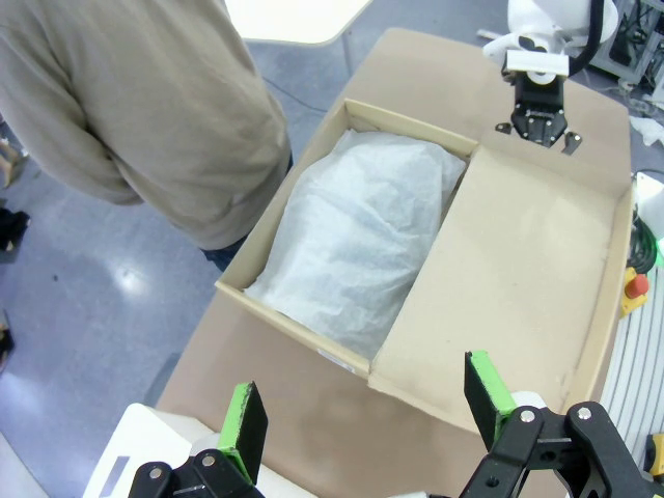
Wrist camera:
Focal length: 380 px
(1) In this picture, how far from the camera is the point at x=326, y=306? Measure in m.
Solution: 0.411 m.
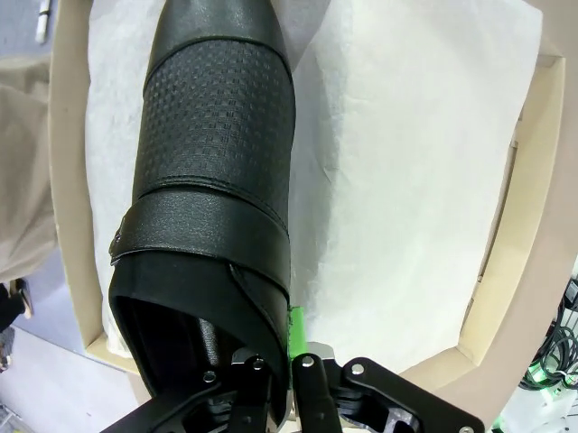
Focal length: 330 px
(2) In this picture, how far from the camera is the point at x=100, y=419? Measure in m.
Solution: 2.153 m.
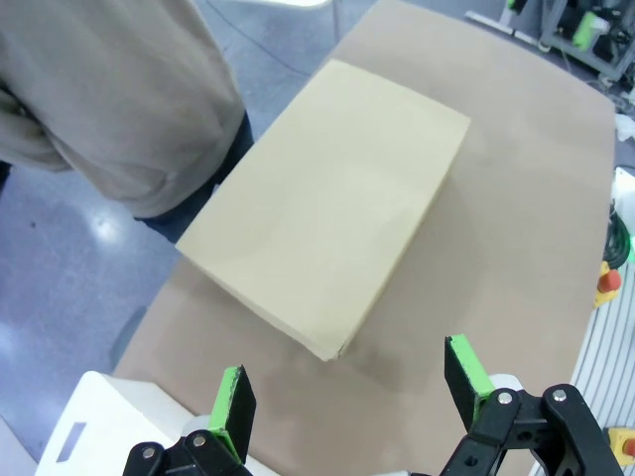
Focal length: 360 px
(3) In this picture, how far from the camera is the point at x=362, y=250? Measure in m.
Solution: 0.371 m.
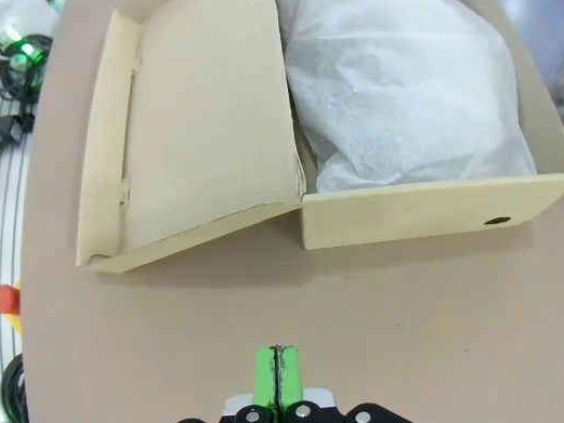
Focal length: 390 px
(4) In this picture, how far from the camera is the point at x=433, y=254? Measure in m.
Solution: 0.337 m.
